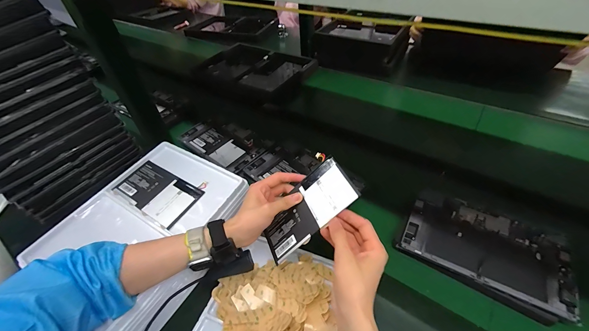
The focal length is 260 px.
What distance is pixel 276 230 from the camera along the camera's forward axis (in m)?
0.44

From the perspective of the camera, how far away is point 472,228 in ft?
1.65

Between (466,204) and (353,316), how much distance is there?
381 mm

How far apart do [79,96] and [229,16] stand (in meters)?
1.40

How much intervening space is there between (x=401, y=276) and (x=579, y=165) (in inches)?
21.07

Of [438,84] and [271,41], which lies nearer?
[438,84]

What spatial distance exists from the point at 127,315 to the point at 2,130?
421mm

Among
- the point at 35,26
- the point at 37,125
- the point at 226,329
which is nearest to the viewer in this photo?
the point at 226,329

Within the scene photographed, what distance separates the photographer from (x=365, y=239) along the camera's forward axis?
0.36 metres

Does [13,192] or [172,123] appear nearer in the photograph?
[13,192]

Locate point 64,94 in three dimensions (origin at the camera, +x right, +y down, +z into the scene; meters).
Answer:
(-0.470, -0.145, 0.535)

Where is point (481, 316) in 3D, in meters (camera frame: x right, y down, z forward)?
(0.294, 0.239, 0.419)

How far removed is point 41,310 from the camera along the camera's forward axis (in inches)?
11.23

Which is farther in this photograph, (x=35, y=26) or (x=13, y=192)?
(x=13, y=192)

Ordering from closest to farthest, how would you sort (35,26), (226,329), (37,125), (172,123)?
(226,329) → (35,26) → (37,125) → (172,123)

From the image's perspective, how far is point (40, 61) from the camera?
0.48 m

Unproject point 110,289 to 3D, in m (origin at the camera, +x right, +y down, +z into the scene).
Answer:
(-0.246, 0.165, 0.347)

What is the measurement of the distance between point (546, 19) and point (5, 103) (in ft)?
2.43

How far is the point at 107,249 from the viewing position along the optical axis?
369 mm

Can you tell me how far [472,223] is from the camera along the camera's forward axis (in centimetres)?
51.0

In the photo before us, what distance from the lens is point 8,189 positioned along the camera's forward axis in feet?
1.68

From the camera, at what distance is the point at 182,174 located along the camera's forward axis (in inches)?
21.35

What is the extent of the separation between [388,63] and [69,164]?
101.3 cm
